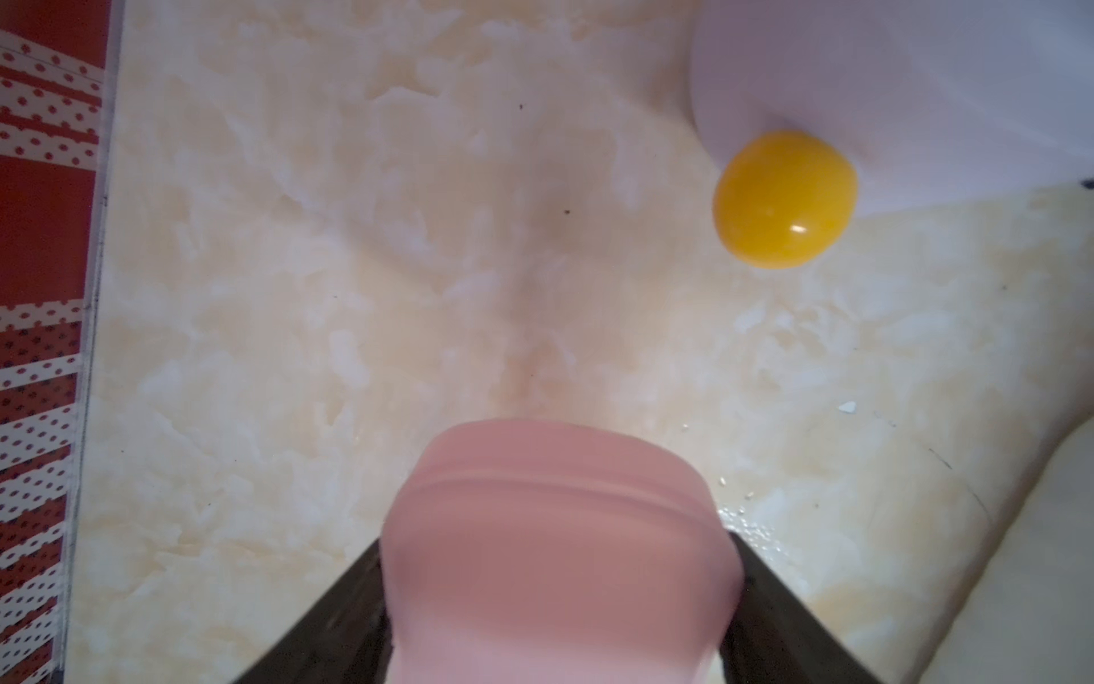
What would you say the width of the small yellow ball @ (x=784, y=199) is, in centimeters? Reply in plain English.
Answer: It's about 3.0 cm across.
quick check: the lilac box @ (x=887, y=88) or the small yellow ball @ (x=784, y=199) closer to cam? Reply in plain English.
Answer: Looks like the lilac box.
